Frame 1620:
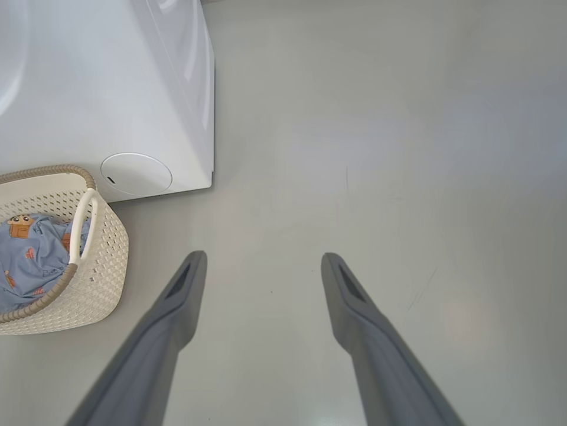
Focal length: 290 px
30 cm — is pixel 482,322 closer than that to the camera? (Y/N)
N.
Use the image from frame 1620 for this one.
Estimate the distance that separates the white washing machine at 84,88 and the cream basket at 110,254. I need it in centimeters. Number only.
21.7
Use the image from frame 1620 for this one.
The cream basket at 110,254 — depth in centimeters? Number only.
38.9
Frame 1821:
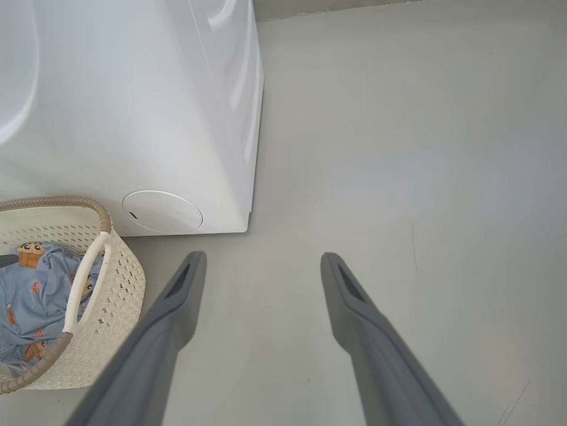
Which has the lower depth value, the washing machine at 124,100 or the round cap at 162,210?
washing machine
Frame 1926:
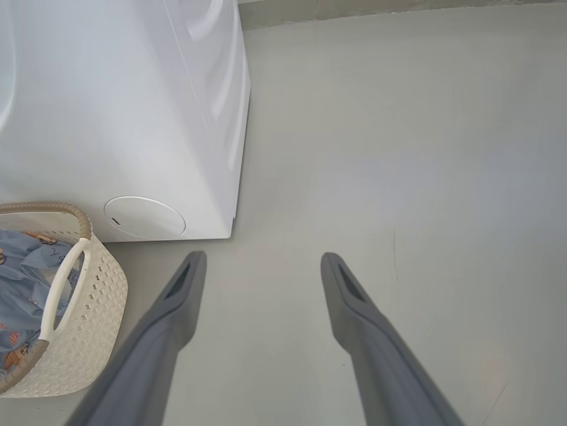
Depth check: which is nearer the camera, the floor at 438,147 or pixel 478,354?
pixel 478,354
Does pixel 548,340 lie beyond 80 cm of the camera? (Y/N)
N.
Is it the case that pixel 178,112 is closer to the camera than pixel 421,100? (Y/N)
Y.
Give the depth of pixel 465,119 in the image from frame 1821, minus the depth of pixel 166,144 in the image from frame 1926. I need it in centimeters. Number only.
26.3
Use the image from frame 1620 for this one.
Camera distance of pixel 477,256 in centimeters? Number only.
42.8
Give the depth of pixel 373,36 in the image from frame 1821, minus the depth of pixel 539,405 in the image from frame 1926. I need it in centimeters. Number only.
41.2
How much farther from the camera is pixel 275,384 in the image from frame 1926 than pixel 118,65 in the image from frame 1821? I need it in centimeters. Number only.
11.9
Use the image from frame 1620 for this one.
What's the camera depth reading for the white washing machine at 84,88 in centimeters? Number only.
30.7
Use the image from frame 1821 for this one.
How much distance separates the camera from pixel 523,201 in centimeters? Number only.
43.3
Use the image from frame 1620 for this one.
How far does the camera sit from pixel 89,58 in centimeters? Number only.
28.0
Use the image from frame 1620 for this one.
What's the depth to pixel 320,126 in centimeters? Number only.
57.5
